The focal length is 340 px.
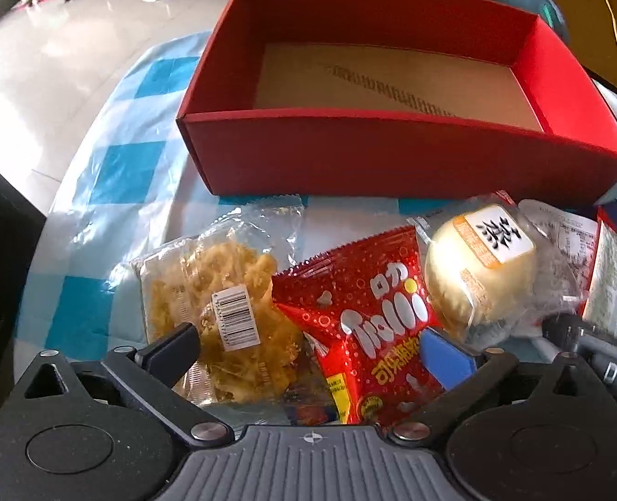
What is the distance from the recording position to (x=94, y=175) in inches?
8.30

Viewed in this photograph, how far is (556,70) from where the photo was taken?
0.202 m

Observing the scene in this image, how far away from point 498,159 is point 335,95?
0.123 metres

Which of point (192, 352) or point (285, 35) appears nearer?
point (192, 352)

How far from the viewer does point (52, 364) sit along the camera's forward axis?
2.87 inches

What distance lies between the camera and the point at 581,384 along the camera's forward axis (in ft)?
0.219

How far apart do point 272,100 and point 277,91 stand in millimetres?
11

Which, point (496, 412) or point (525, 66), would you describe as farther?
point (525, 66)

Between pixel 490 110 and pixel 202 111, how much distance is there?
0.682ft

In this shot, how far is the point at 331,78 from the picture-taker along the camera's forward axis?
9.31 inches

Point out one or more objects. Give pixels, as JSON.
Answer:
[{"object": "red box", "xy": [359, 160]}, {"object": "wrapped bun", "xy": [479, 271]}, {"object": "red gummy bag", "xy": [373, 331]}]

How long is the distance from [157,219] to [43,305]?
102 millimetres

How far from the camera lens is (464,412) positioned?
0.066 metres

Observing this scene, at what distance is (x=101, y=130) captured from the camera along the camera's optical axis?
22.9cm

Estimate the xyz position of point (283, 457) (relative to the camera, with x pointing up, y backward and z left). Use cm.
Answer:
(-3.7, -5.4, 0.5)

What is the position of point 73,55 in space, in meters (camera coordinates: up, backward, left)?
(0.590, -0.737, 0.712)

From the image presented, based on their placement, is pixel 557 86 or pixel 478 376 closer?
pixel 478 376

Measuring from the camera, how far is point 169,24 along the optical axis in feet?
2.449
